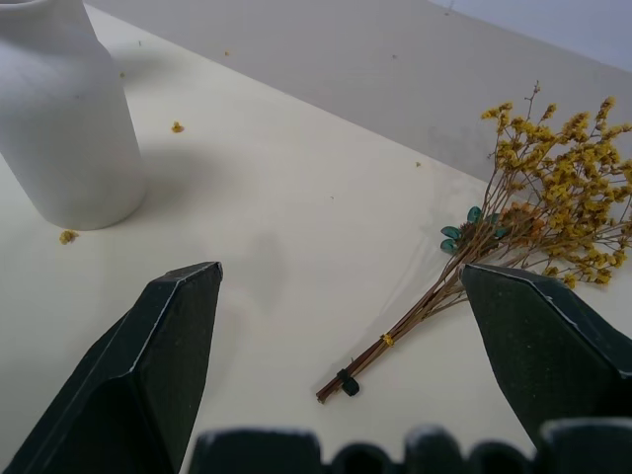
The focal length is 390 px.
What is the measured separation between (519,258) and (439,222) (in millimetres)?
74

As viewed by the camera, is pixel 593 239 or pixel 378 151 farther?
pixel 378 151

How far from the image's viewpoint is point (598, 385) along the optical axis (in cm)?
6.0

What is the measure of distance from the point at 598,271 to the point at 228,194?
0.969 ft

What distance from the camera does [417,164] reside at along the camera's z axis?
1.294 ft

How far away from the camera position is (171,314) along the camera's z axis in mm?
69

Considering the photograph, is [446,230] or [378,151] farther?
[378,151]

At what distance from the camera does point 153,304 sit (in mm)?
70

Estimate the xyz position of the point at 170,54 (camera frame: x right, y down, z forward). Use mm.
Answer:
(-165, -213, 454)

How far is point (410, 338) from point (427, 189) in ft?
0.527

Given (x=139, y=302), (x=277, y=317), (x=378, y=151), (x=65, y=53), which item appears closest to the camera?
(x=139, y=302)

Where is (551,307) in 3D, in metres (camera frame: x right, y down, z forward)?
(0.043, 0.013, 0.070)

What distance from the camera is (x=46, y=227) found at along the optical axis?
273mm

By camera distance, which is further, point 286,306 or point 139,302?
point 286,306

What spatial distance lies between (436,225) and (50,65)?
0.957 ft

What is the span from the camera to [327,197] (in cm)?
34.5

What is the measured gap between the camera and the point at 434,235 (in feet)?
1.091

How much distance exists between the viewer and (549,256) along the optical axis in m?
0.297

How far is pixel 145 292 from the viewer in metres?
0.074

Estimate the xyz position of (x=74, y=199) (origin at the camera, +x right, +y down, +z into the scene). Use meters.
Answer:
(-0.152, -0.023, 0.249)

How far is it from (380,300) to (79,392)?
245mm

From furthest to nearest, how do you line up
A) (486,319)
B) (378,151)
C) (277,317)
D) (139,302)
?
(378,151), (277,317), (486,319), (139,302)

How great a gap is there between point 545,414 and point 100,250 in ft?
0.909
